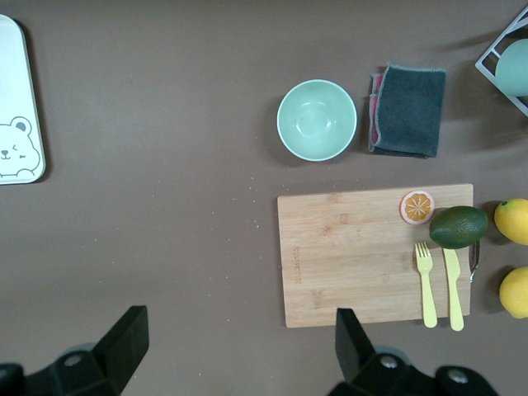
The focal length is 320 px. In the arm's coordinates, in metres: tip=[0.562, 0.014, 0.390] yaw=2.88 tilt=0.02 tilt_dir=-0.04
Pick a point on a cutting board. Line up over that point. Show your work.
Cutting board: at (347, 242)
Spot straight below the gripper: (262, 206)
Offset right in the image ≈ 0.143 m
Offset up in the image ≈ -0.063 m
Image right, in the arm's axes = (cos(yaw), sin(yaw)) = (cos(2.88), sin(2.88)) = (-0.966, 0.259)
Image up, in the arm's axes = (-sin(yaw), cos(yaw)) = (-0.259, -0.966)
Move = offset right × image right + offset up × image up = 0.143 × (-0.966, 0.259) + (-0.063) × (-0.259, -0.966) = (-0.122, 0.098) m
Target = tip + move = (0.562, 0.014) + (-0.122, 0.098) = (0.440, 0.112) m
Distance to move = √((-0.122)² + 0.098²) = 0.156 m
Lined up before the move (within 0.02 m)? 0.156 ≥ 0.02, so no
